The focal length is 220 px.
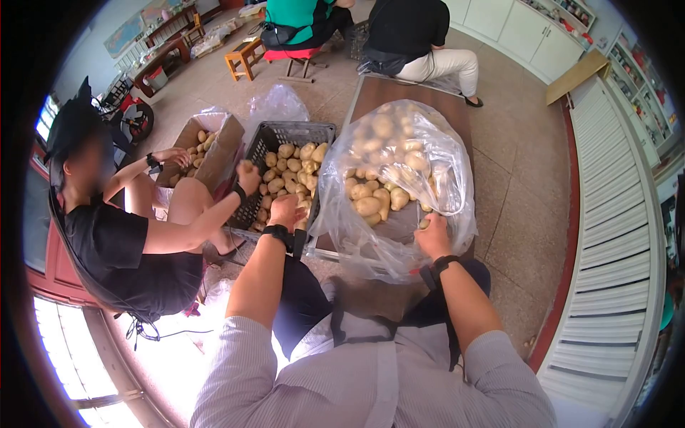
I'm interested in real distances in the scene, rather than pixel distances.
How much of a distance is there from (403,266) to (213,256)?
0.888 meters

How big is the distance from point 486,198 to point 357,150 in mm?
811

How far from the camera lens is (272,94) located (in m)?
1.112

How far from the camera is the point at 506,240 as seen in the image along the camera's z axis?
0.999 m

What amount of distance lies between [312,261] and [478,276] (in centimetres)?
66.9

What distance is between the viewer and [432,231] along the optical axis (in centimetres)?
56.8

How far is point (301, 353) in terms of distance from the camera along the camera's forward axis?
43.5cm

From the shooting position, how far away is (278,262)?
1.401ft

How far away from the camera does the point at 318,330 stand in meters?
0.465

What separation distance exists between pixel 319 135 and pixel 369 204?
439mm

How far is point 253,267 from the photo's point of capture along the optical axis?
38.5cm

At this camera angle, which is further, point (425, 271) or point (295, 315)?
point (425, 271)

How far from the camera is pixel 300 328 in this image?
443mm

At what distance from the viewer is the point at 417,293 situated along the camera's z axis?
856 millimetres

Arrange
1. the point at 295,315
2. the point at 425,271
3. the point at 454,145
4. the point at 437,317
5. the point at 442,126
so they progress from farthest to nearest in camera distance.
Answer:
the point at 442,126
the point at 437,317
the point at 454,145
the point at 425,271
the point at 295,315

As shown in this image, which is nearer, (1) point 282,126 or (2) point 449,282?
(2) point 449,282

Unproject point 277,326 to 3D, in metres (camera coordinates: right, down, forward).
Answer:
(-0.188, 0.238, 0.445)

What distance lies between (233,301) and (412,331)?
0.395 m

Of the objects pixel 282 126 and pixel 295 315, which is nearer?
pixel 295 315

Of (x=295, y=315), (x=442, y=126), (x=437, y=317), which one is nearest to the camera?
(x=295, y=315)

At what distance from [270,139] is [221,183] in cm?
30.4

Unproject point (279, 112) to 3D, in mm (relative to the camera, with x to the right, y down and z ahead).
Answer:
(-435, -613, 1042)

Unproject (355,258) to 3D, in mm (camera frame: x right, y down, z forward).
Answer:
(-8, 95, 603)
